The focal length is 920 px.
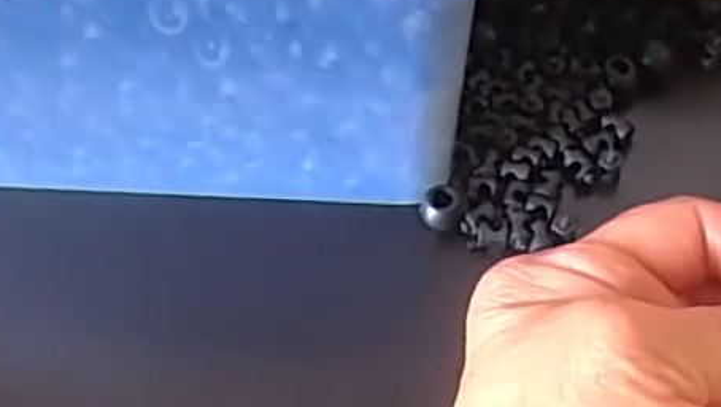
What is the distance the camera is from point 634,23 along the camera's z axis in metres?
0.354

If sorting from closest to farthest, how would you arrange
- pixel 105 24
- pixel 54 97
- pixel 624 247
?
pixel 624 247 → pixel 105 24 → pixel 54 97

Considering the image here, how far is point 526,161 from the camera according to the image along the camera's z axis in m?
0.327

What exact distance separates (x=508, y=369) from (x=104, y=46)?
0.491 ft

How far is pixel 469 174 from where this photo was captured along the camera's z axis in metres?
0.326

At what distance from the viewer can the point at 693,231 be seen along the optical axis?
211mm

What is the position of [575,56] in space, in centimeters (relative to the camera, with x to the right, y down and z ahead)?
(8.2, -5.6, 34.8)

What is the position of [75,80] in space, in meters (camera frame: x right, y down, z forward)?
(-0.083, -0.035, 0.284)

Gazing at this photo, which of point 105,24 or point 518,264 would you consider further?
point 105,24

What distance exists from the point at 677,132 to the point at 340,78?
0.487 feet

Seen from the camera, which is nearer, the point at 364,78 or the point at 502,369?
the point at 502,369

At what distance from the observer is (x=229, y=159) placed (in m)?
0.318

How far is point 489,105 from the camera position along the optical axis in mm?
342

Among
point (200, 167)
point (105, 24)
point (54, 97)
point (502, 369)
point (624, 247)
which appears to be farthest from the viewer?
point (200, 167)

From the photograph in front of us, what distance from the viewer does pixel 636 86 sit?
34.4 cm

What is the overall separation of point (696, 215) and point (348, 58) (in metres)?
0.104

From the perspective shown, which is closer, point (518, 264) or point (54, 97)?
point (518, 264)

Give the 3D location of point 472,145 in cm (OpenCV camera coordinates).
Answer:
(4.1, -2.1, 33.3)

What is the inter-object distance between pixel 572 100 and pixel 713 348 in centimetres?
17.2

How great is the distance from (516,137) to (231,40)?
0.118 metres

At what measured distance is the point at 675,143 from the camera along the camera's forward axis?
1.125 ft

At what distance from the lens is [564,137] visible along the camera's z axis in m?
0.331
